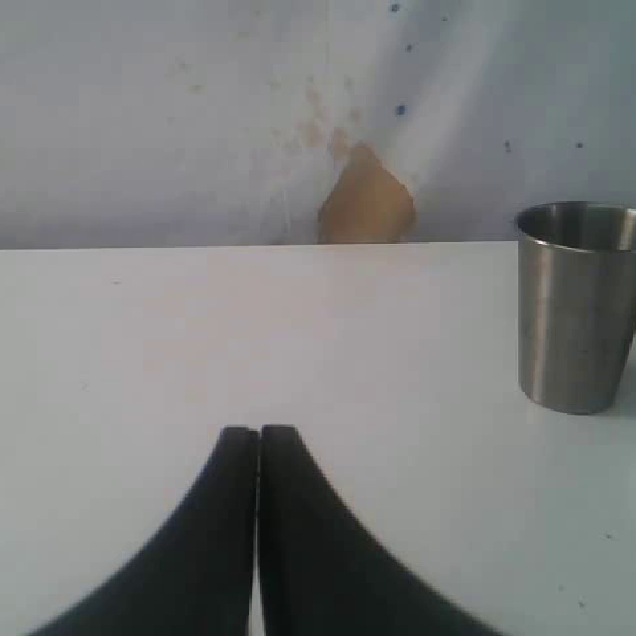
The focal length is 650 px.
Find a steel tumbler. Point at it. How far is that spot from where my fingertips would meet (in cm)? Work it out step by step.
Where the fingertips would meet: pixel (255, 462), depth ≈ 12.0 cm
Steel tumbler: pixel (587, 305), depth ≈ 38.2 cm
Ahead = object depth - fingertip depth = 38.2 - 12.0 = 26.2 cm
Right of the fingertips ≈ 19.6 cm
Down from the fingertips ≈ -2.2 cm
Distance = sqrt(ahead^2 + right^2 + down^2) = sqrt(26.2^2 + 19.6^2 + (-2.2)^2) = 32.8 cm
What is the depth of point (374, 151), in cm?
70.2
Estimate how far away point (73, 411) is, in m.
0.46
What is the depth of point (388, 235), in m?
0.74
